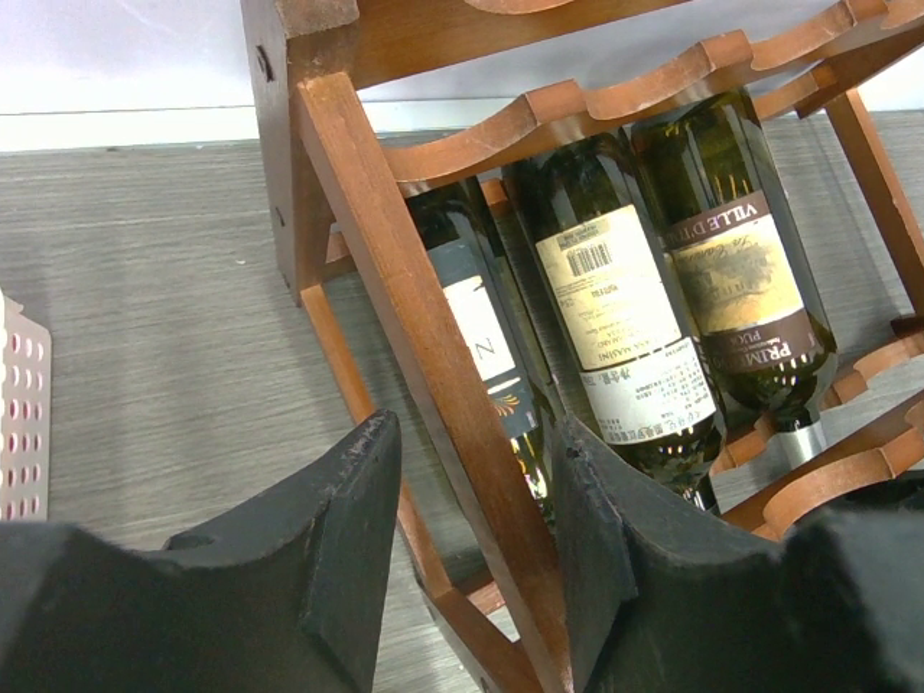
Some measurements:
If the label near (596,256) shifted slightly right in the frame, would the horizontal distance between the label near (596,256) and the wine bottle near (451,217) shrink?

No

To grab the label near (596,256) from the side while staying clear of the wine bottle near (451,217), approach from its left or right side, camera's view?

Right

